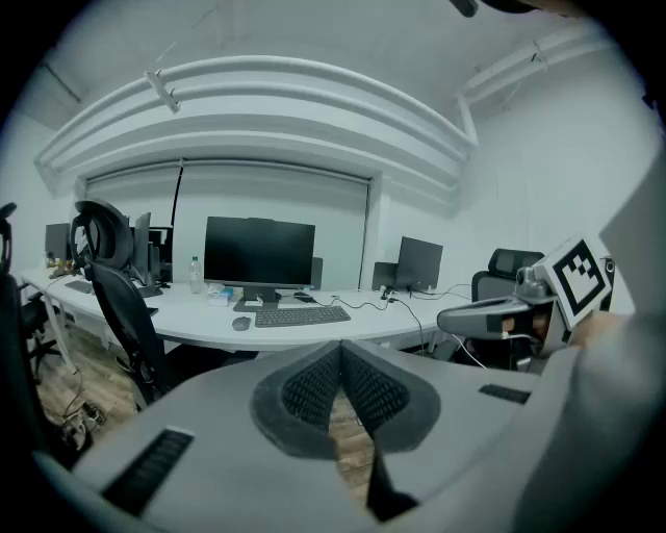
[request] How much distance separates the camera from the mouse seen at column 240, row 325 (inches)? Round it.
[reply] 20 in
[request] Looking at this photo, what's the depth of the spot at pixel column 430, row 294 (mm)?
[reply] 1288 mm
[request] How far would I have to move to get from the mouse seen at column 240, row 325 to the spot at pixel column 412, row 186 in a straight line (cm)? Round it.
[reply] 166 cm
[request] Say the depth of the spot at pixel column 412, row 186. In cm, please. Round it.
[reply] 132 cm
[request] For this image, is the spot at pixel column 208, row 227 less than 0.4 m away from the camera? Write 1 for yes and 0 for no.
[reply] 0
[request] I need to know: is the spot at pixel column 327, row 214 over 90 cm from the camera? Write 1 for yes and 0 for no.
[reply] 1
